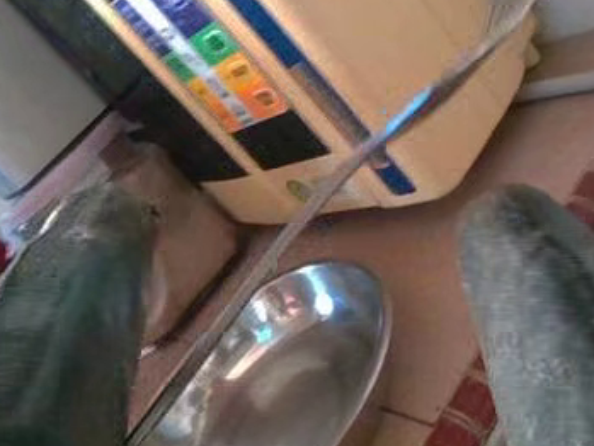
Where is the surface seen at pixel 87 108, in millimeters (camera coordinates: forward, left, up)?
(491, 155, 85)

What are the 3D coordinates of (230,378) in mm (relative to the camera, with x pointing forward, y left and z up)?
(380, 38, -86)

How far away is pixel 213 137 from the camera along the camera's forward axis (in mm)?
427

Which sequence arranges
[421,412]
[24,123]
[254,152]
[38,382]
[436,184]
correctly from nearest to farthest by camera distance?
[38,382] → [421,412] → [436,184] → [254,152] → [24,123]

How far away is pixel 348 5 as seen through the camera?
31.8cm

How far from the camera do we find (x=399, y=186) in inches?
13.98

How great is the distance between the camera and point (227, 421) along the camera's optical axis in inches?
14.38

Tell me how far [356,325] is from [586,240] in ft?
0.863

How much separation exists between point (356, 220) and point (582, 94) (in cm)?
15.3

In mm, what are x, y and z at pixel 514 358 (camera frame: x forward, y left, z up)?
(81, -25, -16)

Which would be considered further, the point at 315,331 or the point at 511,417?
the point at 315,331

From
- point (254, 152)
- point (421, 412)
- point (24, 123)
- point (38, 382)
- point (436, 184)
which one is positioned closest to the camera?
point (38, 382)

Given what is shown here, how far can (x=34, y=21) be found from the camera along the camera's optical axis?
470mm

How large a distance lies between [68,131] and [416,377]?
1.030ft

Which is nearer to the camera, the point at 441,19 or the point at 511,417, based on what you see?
the point at 511,417

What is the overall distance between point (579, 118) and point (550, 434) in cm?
31.8

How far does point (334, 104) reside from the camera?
33.2cm

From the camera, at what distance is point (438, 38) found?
346mm

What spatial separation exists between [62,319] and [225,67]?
0.304 m

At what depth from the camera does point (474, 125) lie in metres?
0.354

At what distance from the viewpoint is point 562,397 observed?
0.236 feet

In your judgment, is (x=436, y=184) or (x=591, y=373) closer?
(x=591, y=373)

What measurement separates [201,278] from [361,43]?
240 mm
